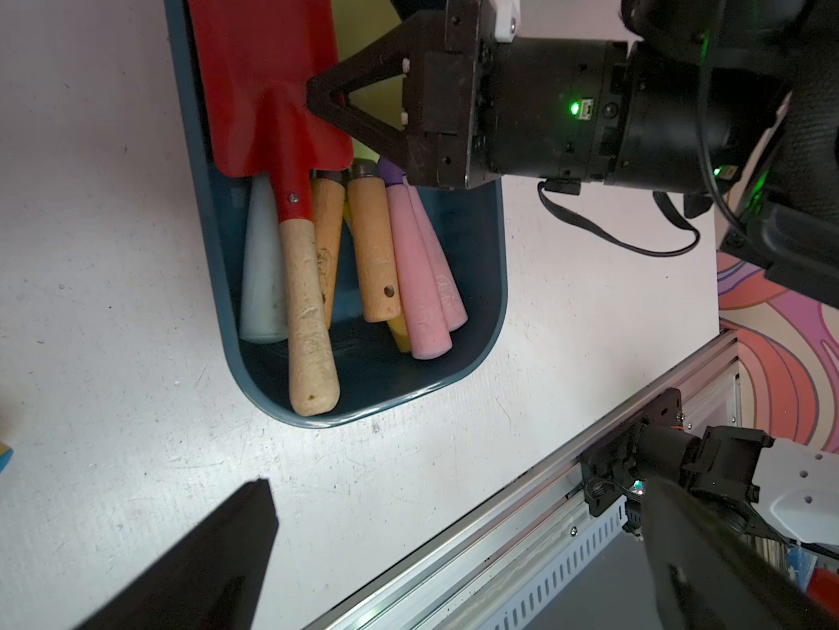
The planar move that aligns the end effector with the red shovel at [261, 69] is 10 cm left and 9 cm up.
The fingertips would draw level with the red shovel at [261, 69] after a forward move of 16 cm.
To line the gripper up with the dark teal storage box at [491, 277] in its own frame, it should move 2 cm right and 3 cm down.
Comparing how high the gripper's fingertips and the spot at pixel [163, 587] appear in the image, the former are higher.
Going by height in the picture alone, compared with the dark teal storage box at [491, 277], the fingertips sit lower.
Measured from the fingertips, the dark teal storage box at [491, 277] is 18 cm away.
